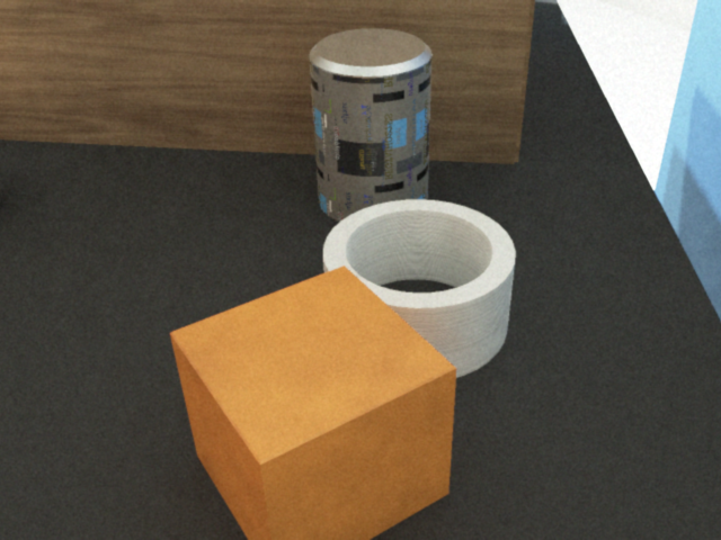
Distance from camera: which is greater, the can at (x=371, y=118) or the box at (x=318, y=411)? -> the can
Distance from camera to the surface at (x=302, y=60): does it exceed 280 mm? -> yep
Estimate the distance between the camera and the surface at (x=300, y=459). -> 261 mm
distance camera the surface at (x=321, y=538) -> 292 mm
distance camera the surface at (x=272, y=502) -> 264 mm
